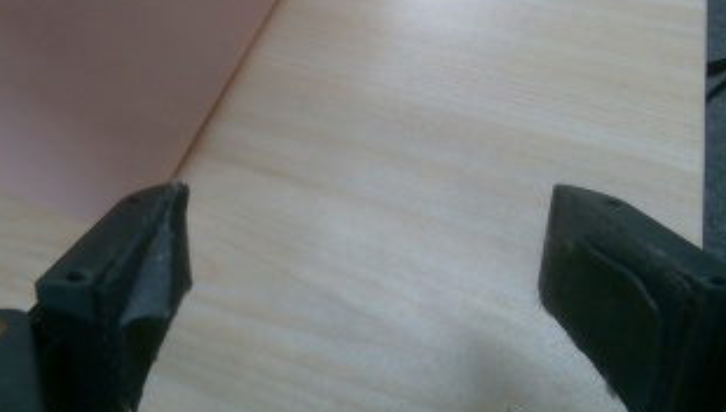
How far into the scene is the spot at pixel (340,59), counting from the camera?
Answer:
17.0 cm
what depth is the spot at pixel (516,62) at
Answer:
16.9 cm
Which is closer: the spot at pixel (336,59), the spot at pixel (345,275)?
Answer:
the spot at pixel (345,275)
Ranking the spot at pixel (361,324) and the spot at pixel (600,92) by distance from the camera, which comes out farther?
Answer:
the spot at pixel (600,92)
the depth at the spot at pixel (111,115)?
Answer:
11.9 cm
